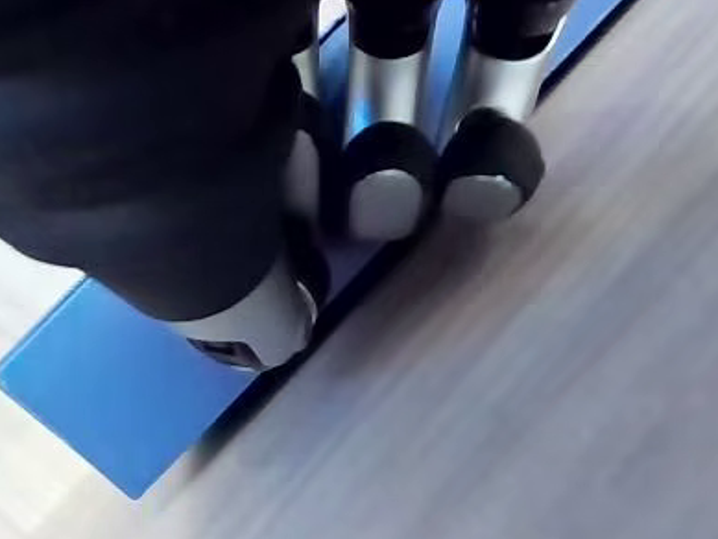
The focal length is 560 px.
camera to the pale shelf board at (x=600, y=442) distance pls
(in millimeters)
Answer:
about 64 millimetres
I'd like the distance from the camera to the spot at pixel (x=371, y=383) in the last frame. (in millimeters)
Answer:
about 112 millimetres
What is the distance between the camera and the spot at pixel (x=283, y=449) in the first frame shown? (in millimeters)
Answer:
about 117 millimetres
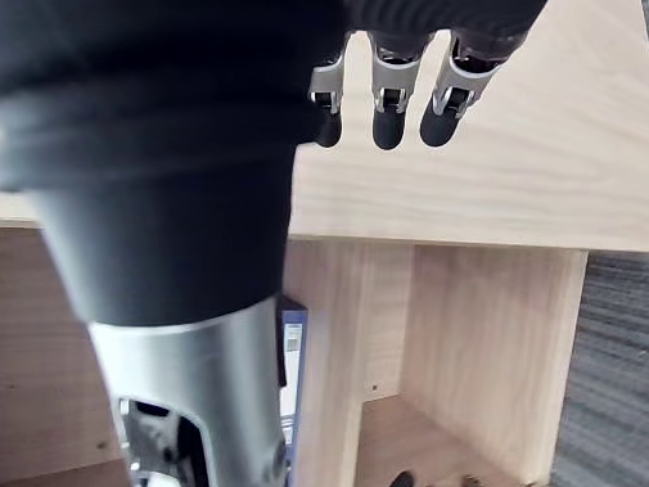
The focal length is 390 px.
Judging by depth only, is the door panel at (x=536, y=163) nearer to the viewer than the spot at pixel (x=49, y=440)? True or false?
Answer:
true
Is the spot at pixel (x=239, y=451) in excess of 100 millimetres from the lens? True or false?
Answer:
false
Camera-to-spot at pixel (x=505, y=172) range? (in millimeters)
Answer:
about 329 millimetres
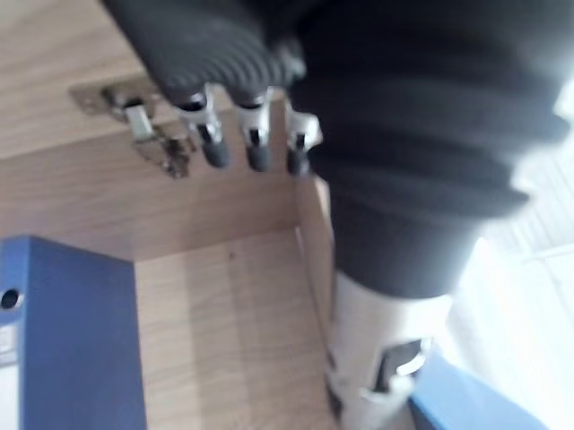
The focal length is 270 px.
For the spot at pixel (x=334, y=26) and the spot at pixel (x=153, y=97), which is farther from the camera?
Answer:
the spot at pixel (x=153, y=97)
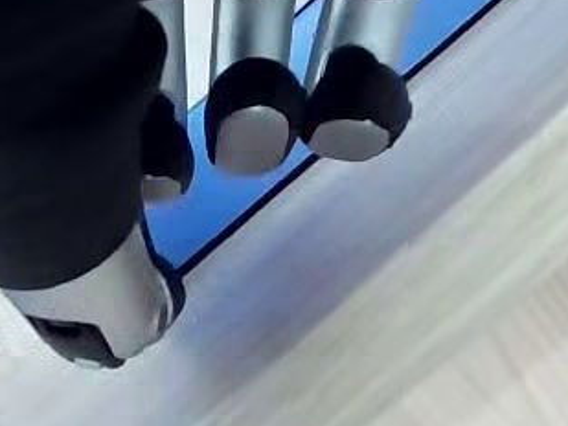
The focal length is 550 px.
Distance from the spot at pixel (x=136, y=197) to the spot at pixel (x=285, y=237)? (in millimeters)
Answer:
about 94 millimetres
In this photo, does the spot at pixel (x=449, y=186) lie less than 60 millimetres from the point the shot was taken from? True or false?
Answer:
false
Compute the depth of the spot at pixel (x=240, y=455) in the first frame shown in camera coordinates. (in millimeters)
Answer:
about 132 millimetres
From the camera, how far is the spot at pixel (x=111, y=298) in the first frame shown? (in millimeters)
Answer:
about 113 millimetres
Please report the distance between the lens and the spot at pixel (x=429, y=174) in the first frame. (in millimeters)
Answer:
about 113 millimetres
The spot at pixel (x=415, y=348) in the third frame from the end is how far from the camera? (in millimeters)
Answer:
about 907 millimetres
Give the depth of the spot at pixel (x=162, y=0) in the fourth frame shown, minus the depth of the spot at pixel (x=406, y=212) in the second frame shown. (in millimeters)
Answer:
-160 millimetres
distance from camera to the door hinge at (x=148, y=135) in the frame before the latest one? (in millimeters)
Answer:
about 174 millimetres
